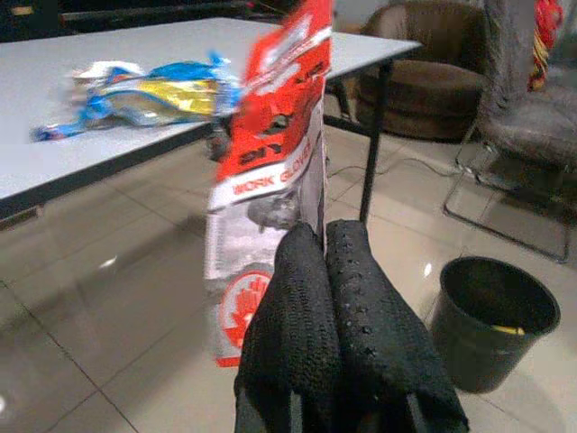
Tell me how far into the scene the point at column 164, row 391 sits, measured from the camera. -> Approx. 91.0 cm.
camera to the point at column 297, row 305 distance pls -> Approx. 6.2 cm.
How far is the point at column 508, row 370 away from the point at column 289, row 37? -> Approx. 99.3 cm.
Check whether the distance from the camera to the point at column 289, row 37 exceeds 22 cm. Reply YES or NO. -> NO.
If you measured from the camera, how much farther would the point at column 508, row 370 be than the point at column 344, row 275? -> Approx. 80.2 cm.
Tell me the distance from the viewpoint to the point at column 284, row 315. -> Approx. 6.1 cm.
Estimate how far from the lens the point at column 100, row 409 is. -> Approx. 87.2 cm.
